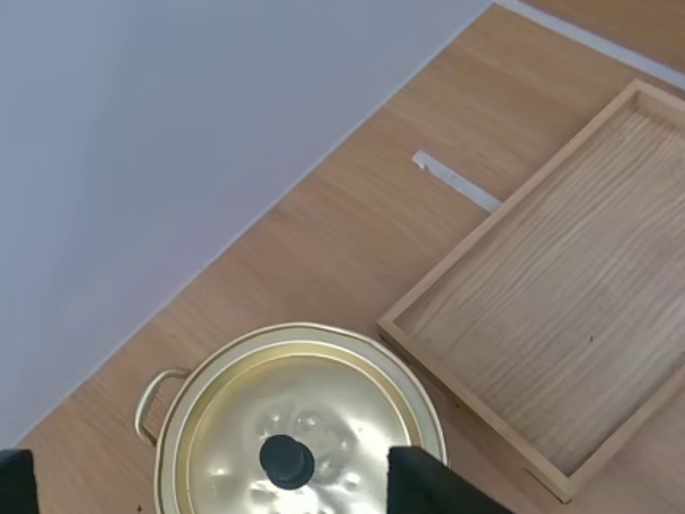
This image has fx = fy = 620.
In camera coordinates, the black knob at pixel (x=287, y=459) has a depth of 33 cm.
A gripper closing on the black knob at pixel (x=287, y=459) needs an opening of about 3 cm.
